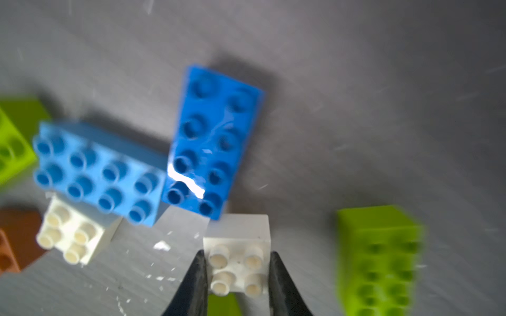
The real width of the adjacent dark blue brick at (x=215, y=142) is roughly 1.2 inches.
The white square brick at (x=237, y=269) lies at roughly 3.3 inches from the camera.
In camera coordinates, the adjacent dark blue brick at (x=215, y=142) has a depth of 3.1 inches.
